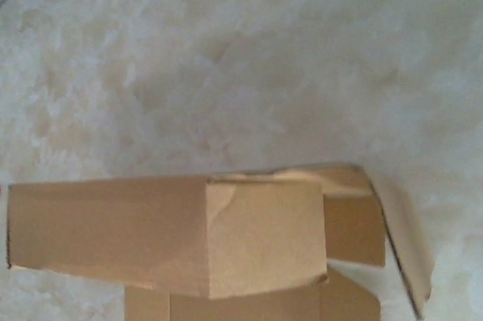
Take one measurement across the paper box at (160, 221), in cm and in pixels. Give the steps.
Actual size ≈ 26.1 cm
Edges: (9, 208), (424, 244)
Size in pixels = √((424 - 9)² + (244 - 208)²) = 417 px
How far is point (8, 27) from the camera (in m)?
0.503
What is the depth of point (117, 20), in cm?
39.0
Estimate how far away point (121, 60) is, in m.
0.387
